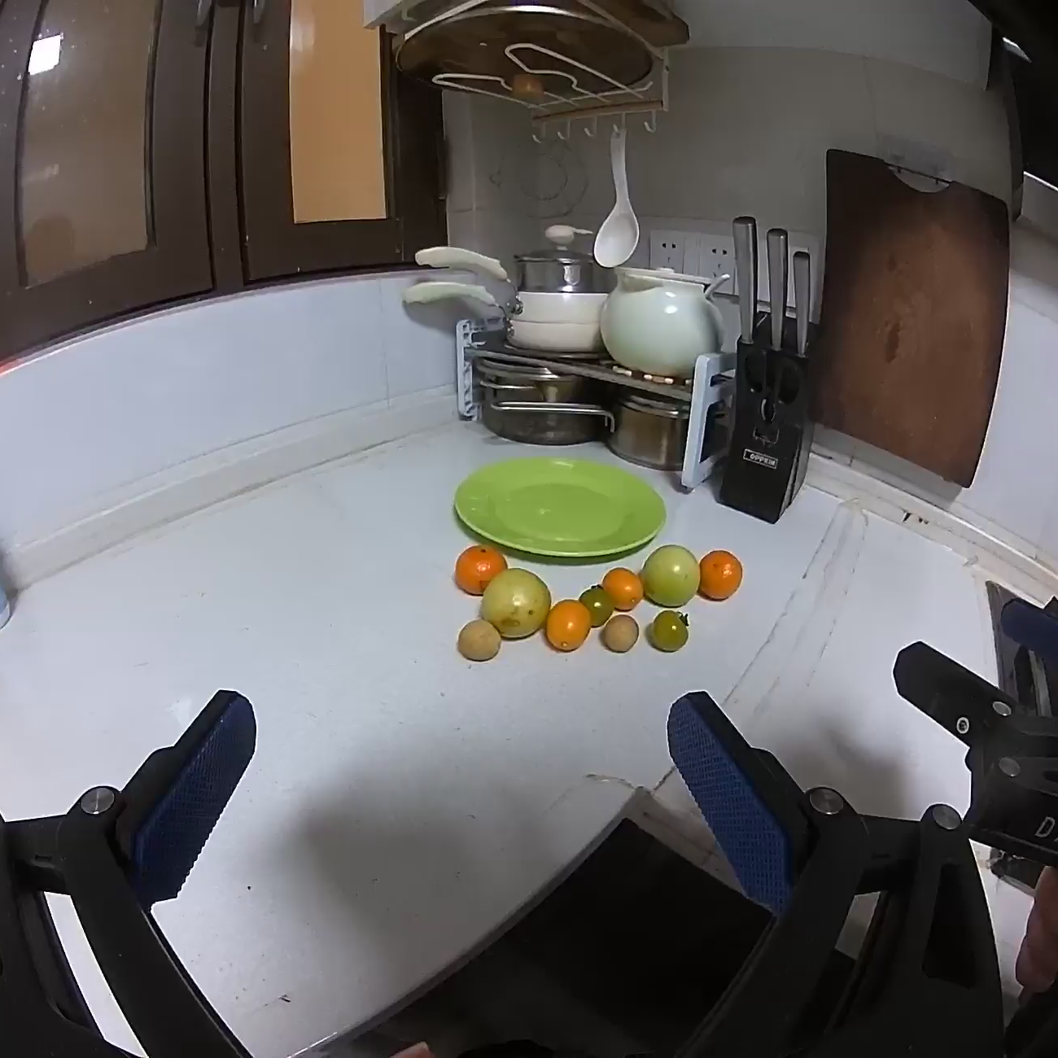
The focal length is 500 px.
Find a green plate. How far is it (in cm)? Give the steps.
Location: (564, 509)
Edges: (455, 500), (665, 515)
Apparent size = √((665 − 455)² + (515 − 500)²) = 211 px
Actual size ≈ 21.9 cm
Depth = focal length × actual size ÷ apparent size = 500 × 21.9 ÷ 211 = 51.9 cm
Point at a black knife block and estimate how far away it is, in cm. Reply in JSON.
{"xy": [762, 479], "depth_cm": 49.3}
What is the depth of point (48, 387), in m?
0.396
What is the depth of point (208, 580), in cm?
44.0
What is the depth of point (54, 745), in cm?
26.1
